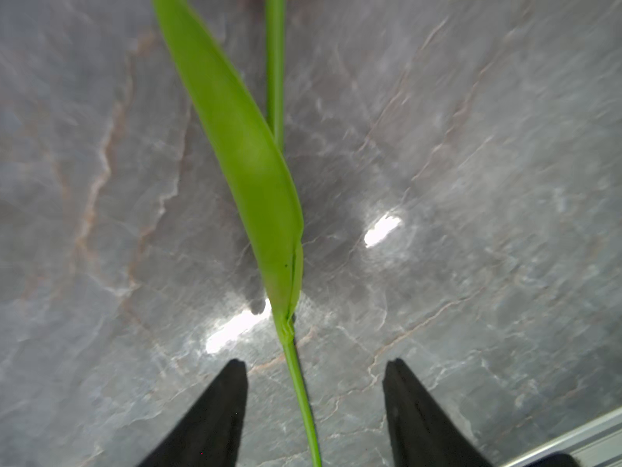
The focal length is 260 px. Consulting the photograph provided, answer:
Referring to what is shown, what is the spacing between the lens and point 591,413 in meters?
0.143

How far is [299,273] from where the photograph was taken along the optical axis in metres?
0.101

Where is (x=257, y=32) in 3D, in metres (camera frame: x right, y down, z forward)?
(-0.015, -0.055, 0.075)

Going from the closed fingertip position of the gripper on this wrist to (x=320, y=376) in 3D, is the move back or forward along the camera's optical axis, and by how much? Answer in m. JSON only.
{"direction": "forward", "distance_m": 0.027}

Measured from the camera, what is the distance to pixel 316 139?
0.086m

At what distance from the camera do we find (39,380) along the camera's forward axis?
11.7 centimetres

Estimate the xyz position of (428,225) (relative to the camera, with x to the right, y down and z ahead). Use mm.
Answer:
(45, -3, 99)

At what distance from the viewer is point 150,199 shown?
9.1cm

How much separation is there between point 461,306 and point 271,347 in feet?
0.275

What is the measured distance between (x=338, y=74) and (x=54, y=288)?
127mm

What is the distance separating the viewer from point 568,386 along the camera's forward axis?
134 mm

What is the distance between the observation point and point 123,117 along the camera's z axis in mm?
81

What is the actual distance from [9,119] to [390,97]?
0.389 ft

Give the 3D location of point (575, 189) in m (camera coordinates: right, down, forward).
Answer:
(0.099, -0.015, 0.096)

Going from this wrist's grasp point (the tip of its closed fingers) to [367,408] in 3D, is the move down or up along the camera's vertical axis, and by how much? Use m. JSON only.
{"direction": "down", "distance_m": 0.033}

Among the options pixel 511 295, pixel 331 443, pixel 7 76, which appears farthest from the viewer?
pixel 331 443

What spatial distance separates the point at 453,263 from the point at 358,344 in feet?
0.170

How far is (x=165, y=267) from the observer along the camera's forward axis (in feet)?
0.329

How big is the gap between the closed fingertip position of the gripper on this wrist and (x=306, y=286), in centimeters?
3.0

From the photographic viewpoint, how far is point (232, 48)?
0.076 meters

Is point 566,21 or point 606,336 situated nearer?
point 566,21

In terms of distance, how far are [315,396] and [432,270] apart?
79 millimetres

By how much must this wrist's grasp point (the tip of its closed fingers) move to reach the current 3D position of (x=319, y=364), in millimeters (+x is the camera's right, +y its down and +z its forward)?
(3, 7, 25)

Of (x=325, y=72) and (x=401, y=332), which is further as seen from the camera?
(x=401, y=332)

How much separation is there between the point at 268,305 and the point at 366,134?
7.2cm

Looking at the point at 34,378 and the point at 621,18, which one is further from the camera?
the point at 34,378

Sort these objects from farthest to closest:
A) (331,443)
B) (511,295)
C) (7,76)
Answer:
(331,443), (511,295), (7,76)
